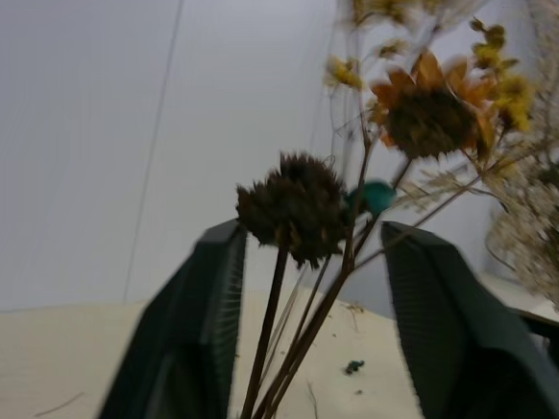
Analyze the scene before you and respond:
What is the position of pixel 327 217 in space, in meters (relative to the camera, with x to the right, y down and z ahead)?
(0.014, 0.002, 0.109)

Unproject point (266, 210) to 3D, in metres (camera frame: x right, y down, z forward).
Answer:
(-0.004, 0.000, 0.111)

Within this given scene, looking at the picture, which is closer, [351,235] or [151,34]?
[351,235]

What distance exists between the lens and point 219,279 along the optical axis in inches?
2.85

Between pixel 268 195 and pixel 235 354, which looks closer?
pixel 235 354

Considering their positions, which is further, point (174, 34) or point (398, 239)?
point (174, 34)

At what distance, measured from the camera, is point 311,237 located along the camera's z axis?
10.9 cm

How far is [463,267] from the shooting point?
0.238 ft

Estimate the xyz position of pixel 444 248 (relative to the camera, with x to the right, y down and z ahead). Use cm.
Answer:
(3.4, 0.8, 7.8)

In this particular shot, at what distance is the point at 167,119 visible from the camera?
0.58m

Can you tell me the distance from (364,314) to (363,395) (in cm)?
29.5

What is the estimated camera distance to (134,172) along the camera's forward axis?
560 mm

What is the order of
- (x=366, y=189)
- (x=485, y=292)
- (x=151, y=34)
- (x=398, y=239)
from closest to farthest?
1. (x=485, y=292)
2. (x=398, y=239)
3. (x=366, y=189)
4. (x=151, y=34)

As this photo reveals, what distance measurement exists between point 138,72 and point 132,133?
0.09m

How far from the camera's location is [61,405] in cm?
30.0

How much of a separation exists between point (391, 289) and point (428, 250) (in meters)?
0.04

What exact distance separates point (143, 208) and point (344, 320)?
0.38 m

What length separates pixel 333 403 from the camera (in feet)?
1.31

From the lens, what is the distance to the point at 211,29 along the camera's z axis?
1.948ft

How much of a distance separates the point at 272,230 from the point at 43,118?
470 millimetres

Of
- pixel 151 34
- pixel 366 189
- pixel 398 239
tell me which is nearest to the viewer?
pixel 398 239

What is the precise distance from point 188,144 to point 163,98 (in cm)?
8.0

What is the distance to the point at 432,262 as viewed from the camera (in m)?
0.07
